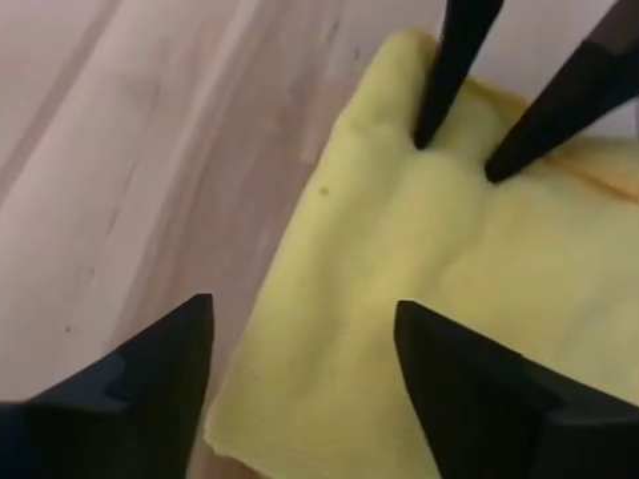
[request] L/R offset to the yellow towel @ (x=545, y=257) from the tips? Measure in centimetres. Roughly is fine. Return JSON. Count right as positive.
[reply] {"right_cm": 9}
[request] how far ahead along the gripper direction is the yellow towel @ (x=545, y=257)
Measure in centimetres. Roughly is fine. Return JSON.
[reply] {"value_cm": 4}
